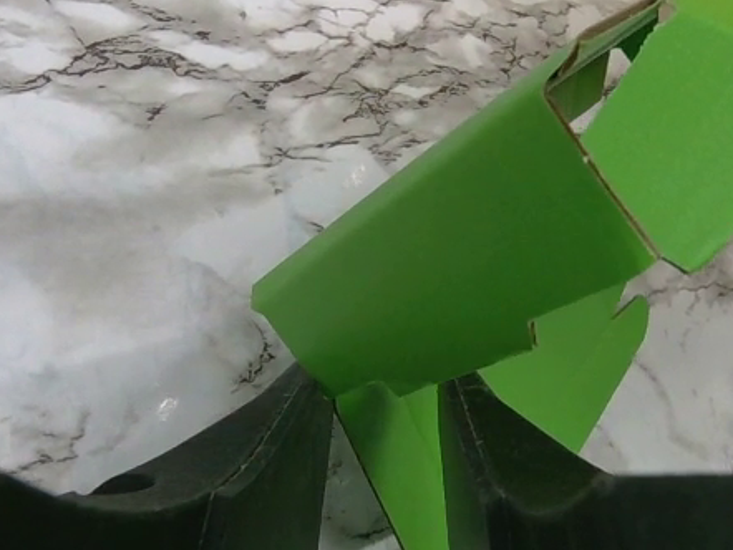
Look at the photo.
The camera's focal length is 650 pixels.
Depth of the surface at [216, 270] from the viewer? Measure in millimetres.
Around 197 millimetres.
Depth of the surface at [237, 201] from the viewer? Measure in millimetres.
Around 208 millimetres.
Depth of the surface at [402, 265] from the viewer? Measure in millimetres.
Around 109 millimetres.
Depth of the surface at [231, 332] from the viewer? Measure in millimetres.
Around 193 millimetres.
